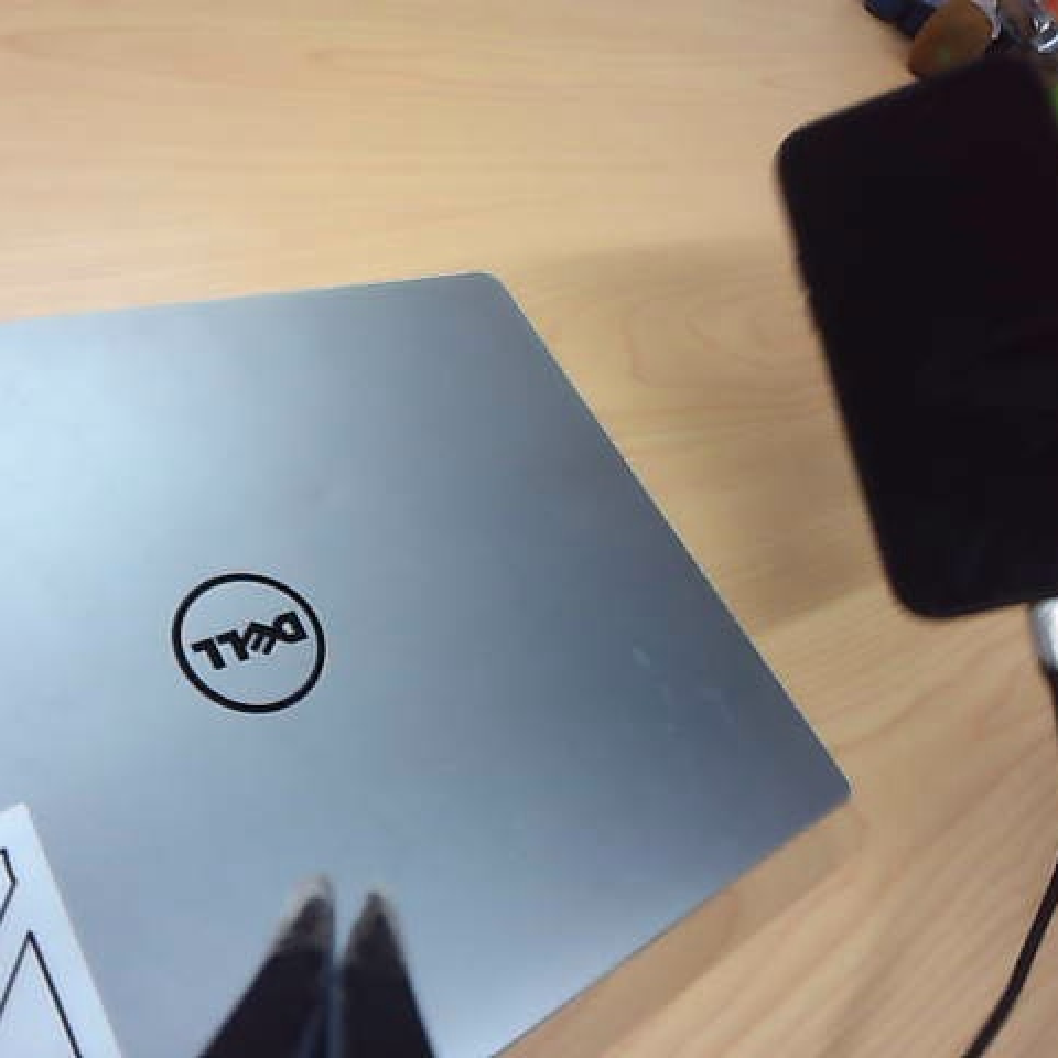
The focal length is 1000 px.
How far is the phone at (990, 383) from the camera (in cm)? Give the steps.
Physical span: about 16.2 cm
Opposite edges: (906, 88), (1052, 597)
Span in the image = sqrt((1052 - 906)^2 + (597 - 88)^2) = 530 px
Depth = focal length * physical span / span in the image = 1000 * 16.2 / 530 = 30.6 cm
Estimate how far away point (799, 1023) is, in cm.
28.5
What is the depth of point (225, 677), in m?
0.25
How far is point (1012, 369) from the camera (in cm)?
29.3
